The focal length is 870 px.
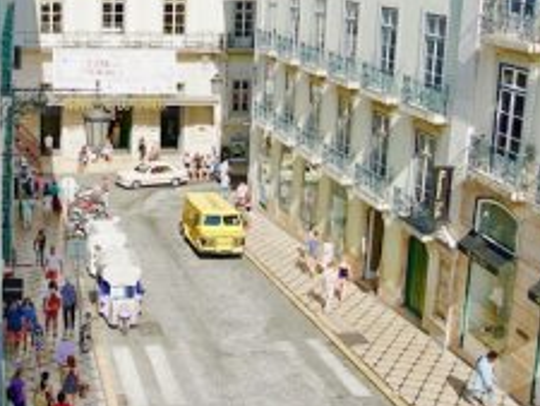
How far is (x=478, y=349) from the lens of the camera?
20763mm

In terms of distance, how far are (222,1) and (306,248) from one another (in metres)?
13.4

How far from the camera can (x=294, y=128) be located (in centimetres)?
2938

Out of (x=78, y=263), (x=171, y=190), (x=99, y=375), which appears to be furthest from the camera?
(x=171, y=190)

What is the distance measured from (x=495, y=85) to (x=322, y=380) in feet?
23.4

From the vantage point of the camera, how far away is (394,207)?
23.4 metres

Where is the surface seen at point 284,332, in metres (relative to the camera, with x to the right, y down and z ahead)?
(0.26, 3.05, 21.80)

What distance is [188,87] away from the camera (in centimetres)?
3636

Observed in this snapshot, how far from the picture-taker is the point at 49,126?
36.8 meters

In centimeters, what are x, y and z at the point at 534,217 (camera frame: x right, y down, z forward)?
(501, 21, 1834)

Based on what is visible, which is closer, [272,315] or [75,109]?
[272,315]

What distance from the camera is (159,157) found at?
3746 centimetres

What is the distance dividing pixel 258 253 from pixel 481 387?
9999 mm

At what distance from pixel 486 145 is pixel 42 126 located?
22373mm

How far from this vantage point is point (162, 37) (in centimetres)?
3538

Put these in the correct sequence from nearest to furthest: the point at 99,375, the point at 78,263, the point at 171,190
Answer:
the point at 99,375 < the point at 78,263 < the point at 171,190

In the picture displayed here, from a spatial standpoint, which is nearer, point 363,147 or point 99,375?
point 99,375

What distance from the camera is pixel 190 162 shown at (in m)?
36.8

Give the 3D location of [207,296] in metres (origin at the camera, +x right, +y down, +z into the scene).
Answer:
(-1.70, 2.45, 23.63)

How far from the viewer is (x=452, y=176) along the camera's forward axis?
20722mm

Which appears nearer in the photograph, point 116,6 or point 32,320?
point 32,320

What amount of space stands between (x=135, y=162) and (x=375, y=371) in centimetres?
1954

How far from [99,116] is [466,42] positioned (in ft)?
54.6
